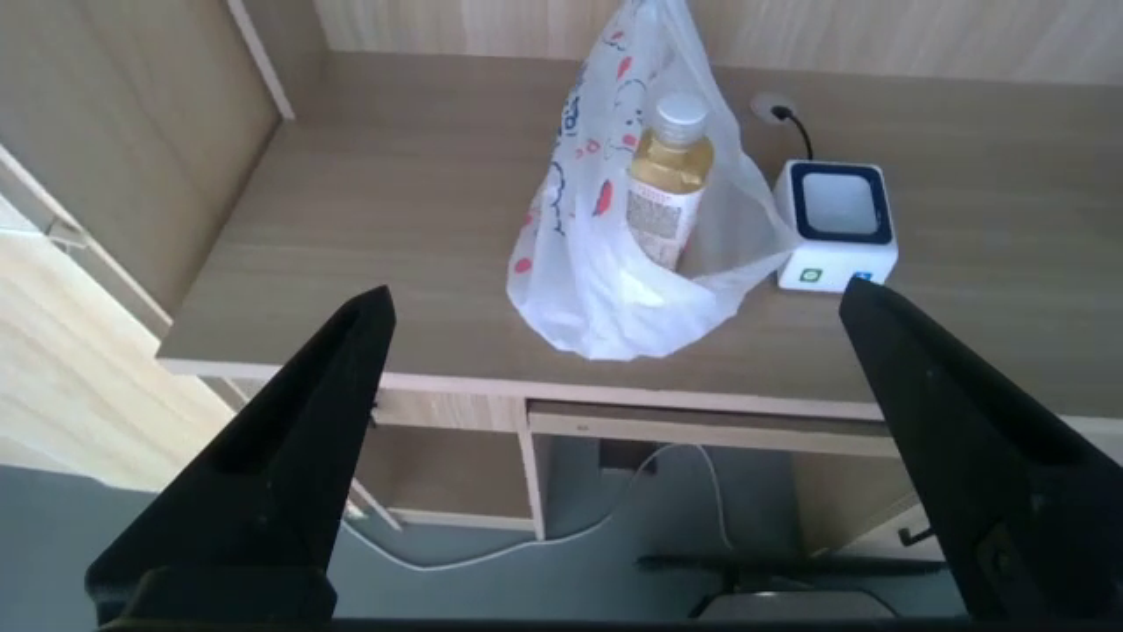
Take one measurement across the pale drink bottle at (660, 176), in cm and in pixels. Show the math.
Physical size: about 6.1 cm
Edges: (630, 166), (705, 191)
Size in the image = sqrt((705 - 630)^2 + (191 - 166)^2) = 79 px
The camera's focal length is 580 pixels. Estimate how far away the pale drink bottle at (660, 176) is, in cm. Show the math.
Distance = focal length * physical size / size in the image = 580 * 6.1 / 79 = 44.8 cm
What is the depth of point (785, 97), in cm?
70.9
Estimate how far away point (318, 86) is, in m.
0.719
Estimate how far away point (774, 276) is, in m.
0.554
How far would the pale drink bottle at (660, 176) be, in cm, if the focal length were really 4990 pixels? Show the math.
Distance = focal length * physical size / size in the image = 4990 * 6.1 / 79 = 385.3 cm
